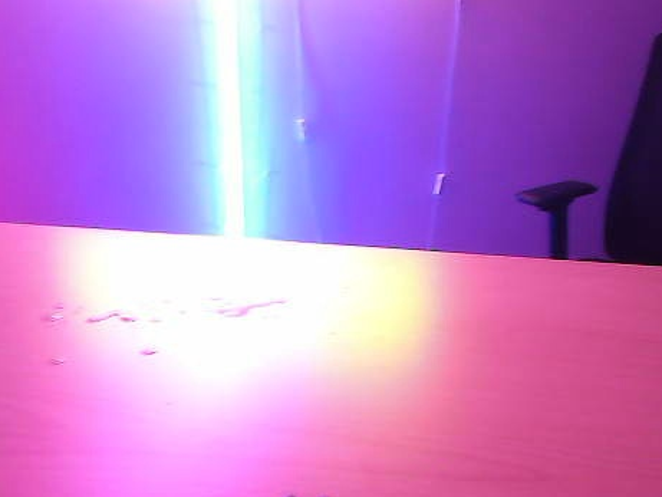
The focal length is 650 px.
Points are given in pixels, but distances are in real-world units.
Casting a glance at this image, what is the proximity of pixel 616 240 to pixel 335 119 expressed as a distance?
82.8 cm

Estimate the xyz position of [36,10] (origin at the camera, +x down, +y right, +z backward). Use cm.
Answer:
(-67.1, -83.0, -193.7)

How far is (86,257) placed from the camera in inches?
27.72

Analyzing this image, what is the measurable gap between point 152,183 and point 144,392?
164.1 cm

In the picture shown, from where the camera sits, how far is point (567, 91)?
1716 mm

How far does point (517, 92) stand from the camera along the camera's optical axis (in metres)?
1.746

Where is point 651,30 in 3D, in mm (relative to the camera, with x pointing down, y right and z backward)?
(-549, 808, -1632)

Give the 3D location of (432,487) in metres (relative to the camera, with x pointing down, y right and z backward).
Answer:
(0.136, 0.058, -0.363)

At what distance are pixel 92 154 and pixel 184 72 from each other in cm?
39.1

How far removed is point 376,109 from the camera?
1.841 metres

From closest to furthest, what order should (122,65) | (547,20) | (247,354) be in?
1. (247,354)
2. (547,20)
3. (122,65)

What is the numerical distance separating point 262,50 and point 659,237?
1.154m

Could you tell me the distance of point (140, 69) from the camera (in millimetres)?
1923

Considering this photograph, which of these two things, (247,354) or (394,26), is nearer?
(247,354)

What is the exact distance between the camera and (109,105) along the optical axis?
1971 mm

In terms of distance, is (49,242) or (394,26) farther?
(394,26)

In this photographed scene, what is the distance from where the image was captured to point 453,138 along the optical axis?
1.816 m

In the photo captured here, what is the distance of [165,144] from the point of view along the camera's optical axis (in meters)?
1.974

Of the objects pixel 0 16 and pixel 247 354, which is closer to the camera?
pixel 247 354

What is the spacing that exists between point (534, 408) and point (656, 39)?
136.9 cm

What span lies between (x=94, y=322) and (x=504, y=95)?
1.447m

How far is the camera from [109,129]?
6.535ft

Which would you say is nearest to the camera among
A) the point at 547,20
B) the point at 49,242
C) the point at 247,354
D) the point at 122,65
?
the point at 247,354
